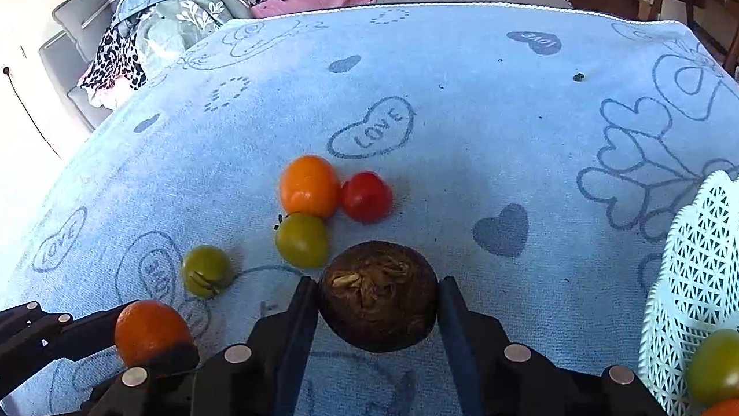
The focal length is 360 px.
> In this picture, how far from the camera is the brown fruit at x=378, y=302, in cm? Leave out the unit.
10.7
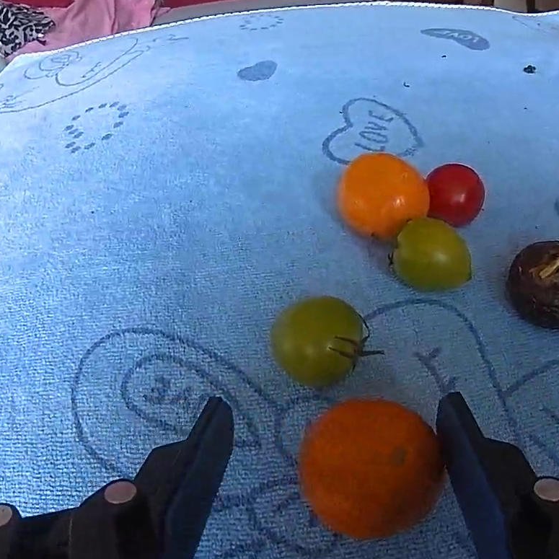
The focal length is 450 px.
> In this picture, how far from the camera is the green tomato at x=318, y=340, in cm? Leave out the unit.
13.3
